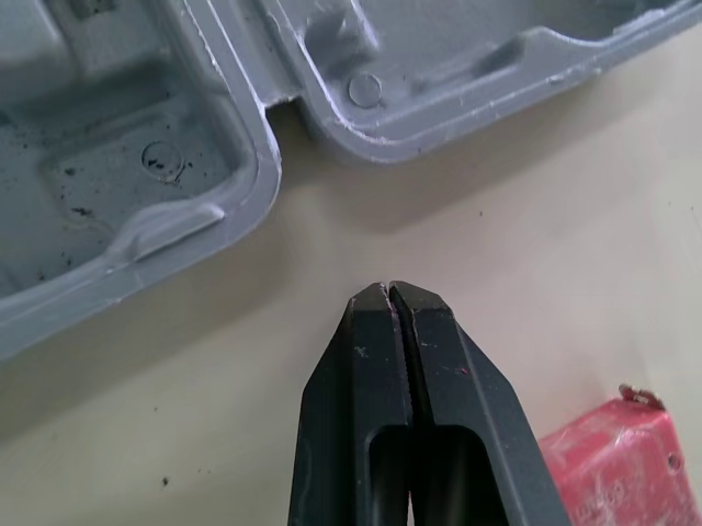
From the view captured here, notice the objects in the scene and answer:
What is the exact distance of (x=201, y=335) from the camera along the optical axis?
8.8cm

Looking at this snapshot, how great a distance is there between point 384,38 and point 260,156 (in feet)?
0.15

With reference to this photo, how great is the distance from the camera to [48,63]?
0.251 ft

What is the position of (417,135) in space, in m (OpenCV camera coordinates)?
(0.015, -0.030, 0.097)

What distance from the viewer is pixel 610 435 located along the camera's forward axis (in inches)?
4.14

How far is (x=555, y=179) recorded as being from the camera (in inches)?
4.49

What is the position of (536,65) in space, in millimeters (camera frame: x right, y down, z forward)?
(46, -49, 105)

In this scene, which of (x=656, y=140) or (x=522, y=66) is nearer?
(x=522, y=66)

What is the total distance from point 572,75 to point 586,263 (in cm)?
4.9

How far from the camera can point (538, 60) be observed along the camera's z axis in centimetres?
10.4

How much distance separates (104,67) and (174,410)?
0.221 feet

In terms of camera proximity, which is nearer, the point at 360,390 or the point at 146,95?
the point at 360,390

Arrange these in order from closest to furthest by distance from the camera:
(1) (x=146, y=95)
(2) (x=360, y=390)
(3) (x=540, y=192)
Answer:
(2) (x=360, y=390) → (1) (x=146, y=95) → (3) (x=540, y=192)

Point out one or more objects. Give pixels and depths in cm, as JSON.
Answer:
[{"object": "red tape measure", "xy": [614, 467], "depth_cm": 10.3}]

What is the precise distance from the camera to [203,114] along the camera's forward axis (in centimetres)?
8.4

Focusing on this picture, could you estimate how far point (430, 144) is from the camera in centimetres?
9.7

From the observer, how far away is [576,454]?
0.10 m

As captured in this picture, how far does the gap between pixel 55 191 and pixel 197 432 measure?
0.06 meters
